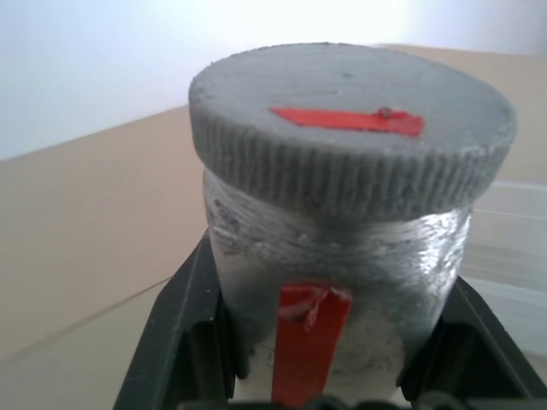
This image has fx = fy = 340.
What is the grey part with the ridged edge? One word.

Lid

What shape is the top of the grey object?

Round and flat

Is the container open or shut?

It is shut.

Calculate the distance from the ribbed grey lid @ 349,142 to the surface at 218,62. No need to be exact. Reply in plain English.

Somewhere around 34 mm.

